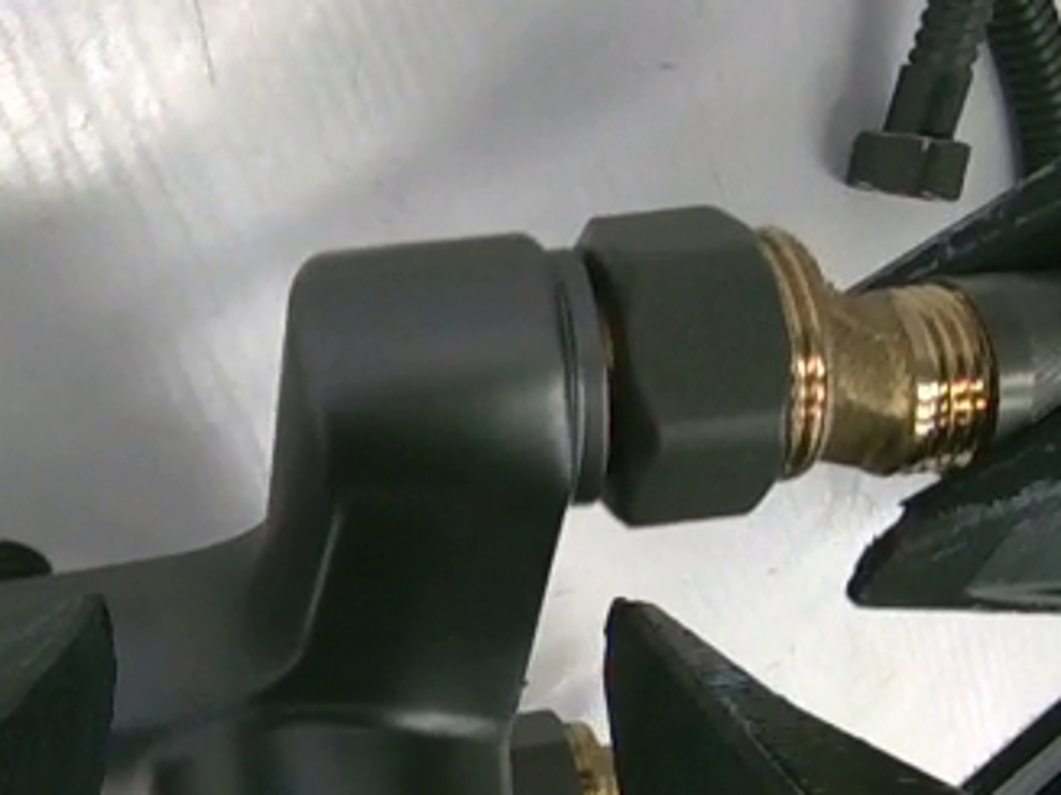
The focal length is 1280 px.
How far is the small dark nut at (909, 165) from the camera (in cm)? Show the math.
True size ≈ 2.4 cm
Endpoints: (852, 159), (965, 171)
Size in pixels = √((965 − 852)² + (171 − 159)²) = 114 px
Distance = focal length × true size / size in pixels = 1280 × 2.4 / 114 = 26.9 cm
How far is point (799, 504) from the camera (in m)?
0.304
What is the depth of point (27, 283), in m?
0.209
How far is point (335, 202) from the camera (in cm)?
23.1
